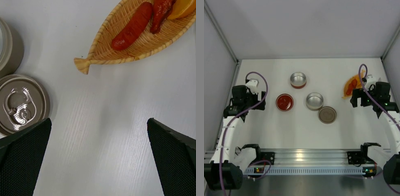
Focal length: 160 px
The food seen at column 133, row 26 lies at a distance from pixel column 50, row 174 of about thirty centimetres.
Out of pixel column 178, row 145 and the food seen at column 133, row 26, the one further from the camera is the food seen at column 133, row 26.
Comparing pixel column 19, row 90 and pixel column 20, row 177, the smaller distance from the camera belongs to pixel column 20, row 177.
From the lens, the woven leaf-shaped dish seen at column 135, row 45 is about twenty-seven centimetres away.
By my estimate, pixel column 50, row 174 is thirty centimetres from the camera.
The distance from the woven leaf-shaped dish seen at column 135, row 45 to pixel column 45, row 110 is nineteen centimetres.
